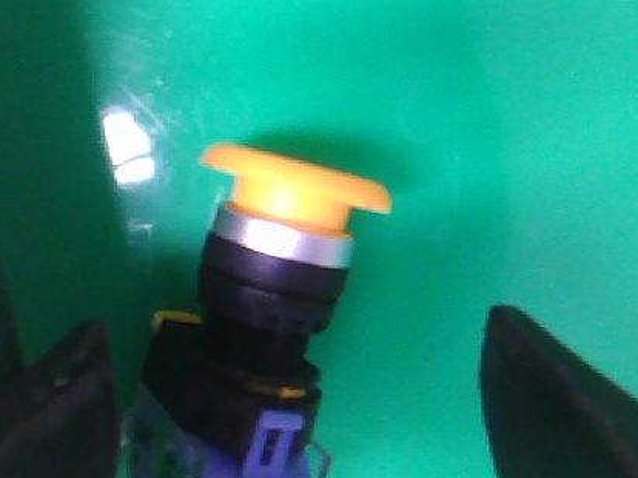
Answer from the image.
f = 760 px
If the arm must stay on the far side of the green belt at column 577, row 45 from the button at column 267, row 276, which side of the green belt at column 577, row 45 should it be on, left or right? Right
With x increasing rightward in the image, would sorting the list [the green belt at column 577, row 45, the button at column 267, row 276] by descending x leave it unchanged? Yes
